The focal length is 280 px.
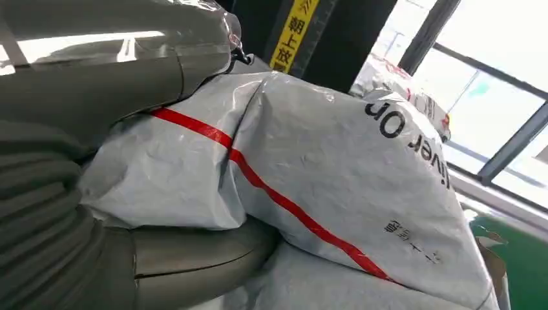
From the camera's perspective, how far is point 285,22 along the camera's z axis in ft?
0.859

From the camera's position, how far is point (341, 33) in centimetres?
25.3

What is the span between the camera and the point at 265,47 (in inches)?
10.71

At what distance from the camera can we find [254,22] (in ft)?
0.881

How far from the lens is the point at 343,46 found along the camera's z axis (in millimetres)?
255

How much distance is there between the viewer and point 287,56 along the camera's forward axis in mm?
270

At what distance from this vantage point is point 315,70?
267 millimetres

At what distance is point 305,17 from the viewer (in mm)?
256
